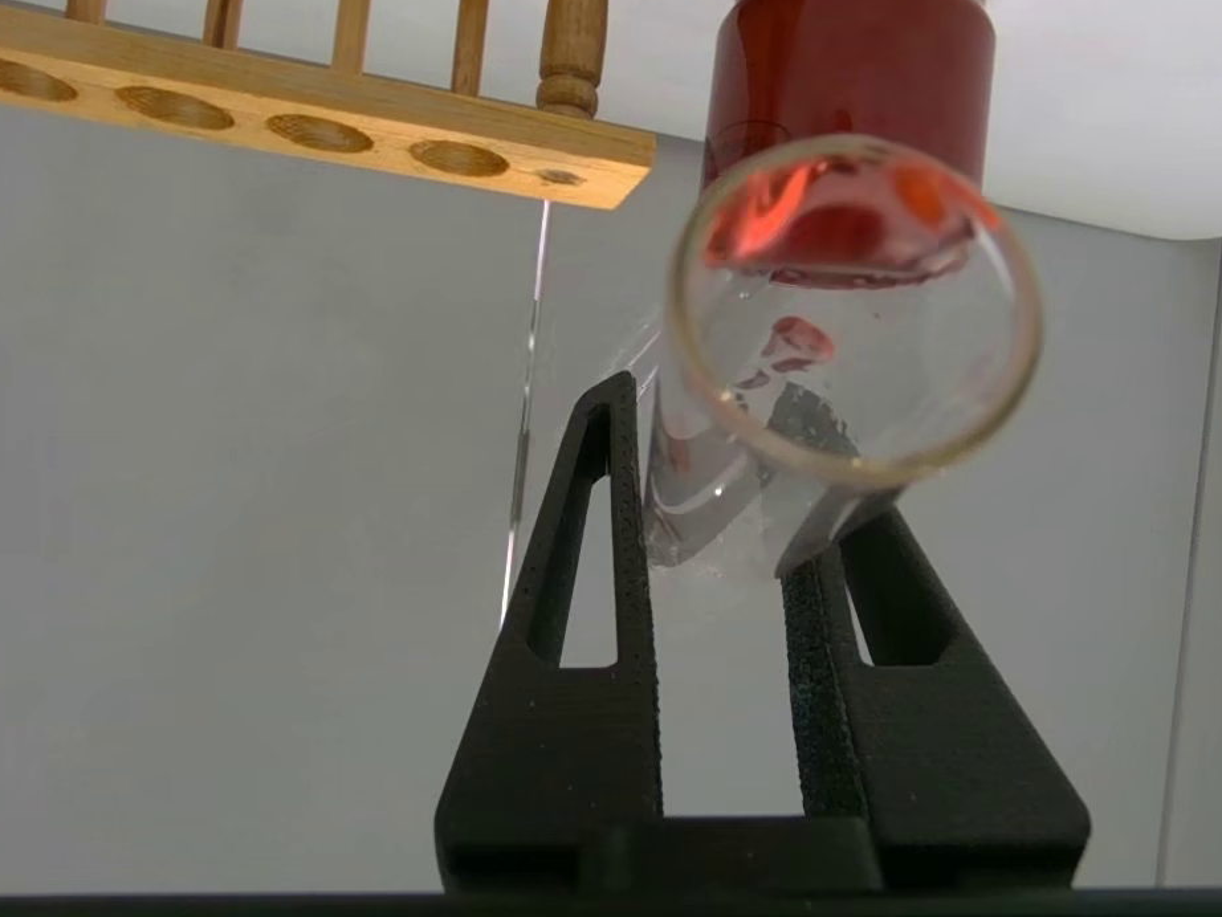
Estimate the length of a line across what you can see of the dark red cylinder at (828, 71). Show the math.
Real span: about 7.3 cm
Edge pixels: (714, 70), (991, 73)
Span in the image = sqrt((991 - 714)^2 + (73 - 70)^2) = 277 px
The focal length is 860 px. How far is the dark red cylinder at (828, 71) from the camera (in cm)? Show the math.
Distance = focal length * real span / span in the image = 860 * 7.3 / 277 = 22.7 cm
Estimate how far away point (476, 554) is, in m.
0.413
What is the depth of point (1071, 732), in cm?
51.1
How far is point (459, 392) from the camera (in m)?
0.405
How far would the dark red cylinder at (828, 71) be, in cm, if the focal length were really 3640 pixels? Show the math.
Distance = focal length * real span / span in the image = 3640 * 7.3 / 277 = 95.9 cm
